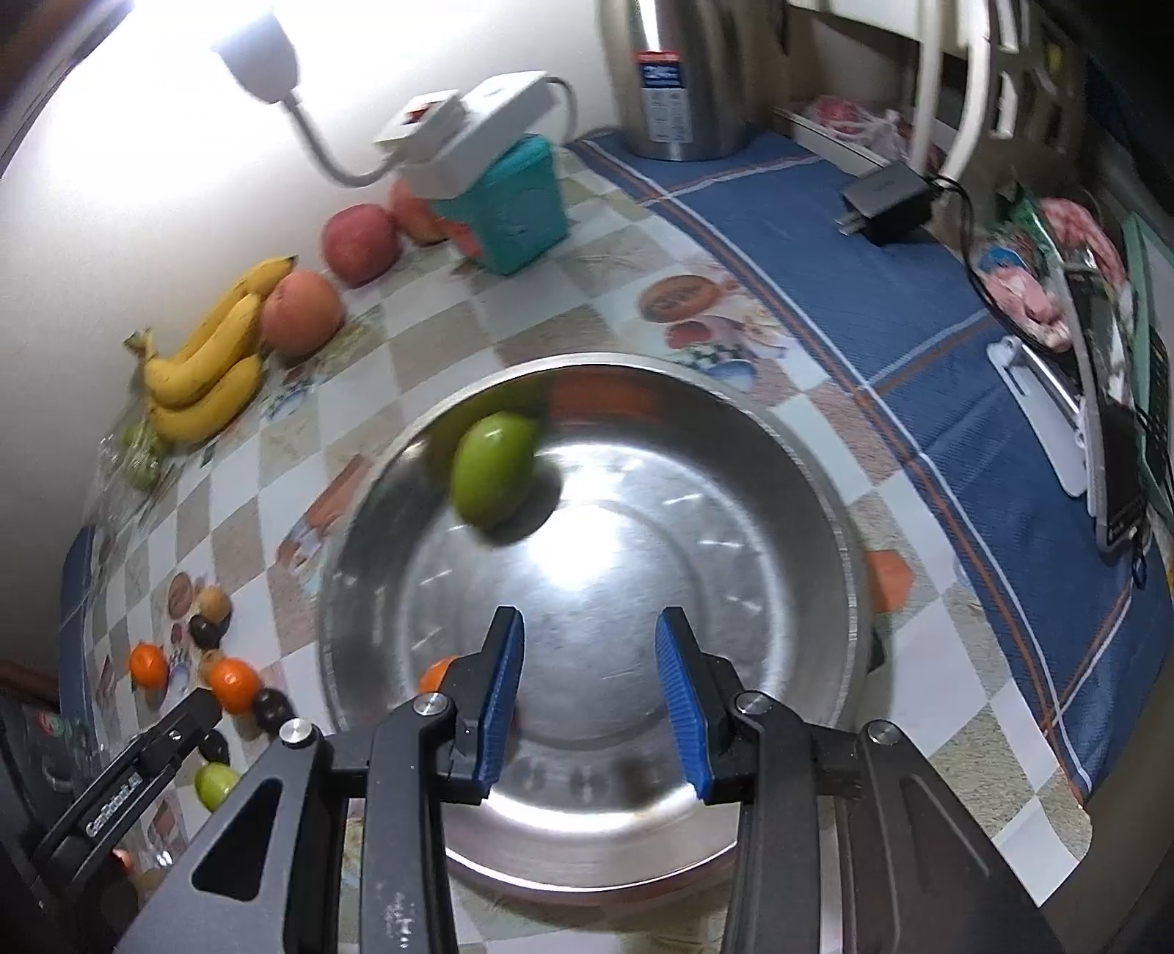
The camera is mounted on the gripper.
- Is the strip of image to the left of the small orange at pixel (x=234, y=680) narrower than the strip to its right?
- Yes.
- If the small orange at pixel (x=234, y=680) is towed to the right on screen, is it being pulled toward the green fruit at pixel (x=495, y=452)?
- Yes.
